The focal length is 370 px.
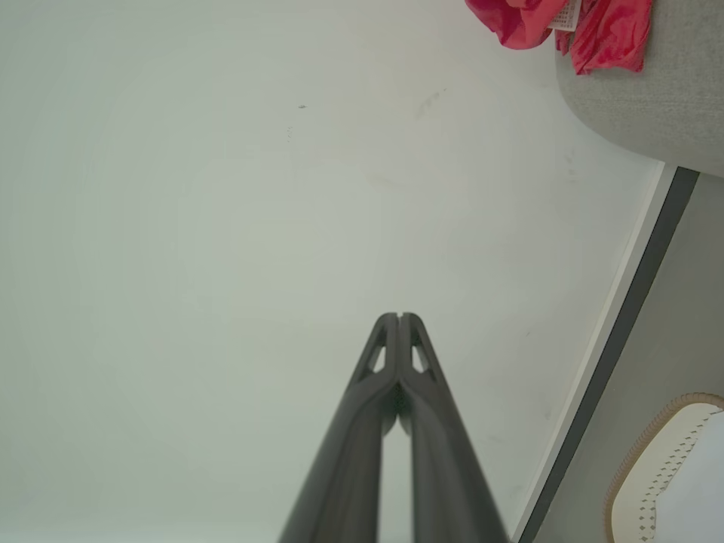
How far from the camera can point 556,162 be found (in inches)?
20.65

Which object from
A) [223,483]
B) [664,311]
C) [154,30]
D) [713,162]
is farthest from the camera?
[223,483]

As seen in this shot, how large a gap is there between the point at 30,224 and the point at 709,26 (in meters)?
0.792

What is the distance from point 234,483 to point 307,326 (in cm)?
46.0

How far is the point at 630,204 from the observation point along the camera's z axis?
543mm

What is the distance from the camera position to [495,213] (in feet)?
1.832

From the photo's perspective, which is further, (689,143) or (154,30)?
(154,30)

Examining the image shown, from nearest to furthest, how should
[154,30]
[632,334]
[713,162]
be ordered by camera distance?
[713,162] → [154,30] → [632,334]

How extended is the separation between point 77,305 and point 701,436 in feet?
3.063

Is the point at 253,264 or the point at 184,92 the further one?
the point at 253,264

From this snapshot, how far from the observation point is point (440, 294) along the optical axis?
24.33 inches

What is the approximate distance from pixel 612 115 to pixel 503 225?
0.946 ft

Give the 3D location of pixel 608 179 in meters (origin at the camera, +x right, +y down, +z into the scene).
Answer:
(0.376, -0.143, 0.530)

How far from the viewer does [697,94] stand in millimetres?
188

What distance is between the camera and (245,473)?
81.0 centimetres

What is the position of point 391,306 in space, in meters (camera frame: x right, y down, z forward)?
(0.050, 0.060, 0.628)

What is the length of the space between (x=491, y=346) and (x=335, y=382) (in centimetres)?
30.2

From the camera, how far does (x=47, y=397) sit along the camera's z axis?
729 mm

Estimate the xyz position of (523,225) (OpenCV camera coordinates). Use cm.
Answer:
(25.4, -7.3, 56.5)

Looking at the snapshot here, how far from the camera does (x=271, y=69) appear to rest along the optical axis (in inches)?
19.63

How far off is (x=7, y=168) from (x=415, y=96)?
57.7 centimetres

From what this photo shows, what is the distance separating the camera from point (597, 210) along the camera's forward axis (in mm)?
550

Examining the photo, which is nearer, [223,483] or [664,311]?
[664,311]
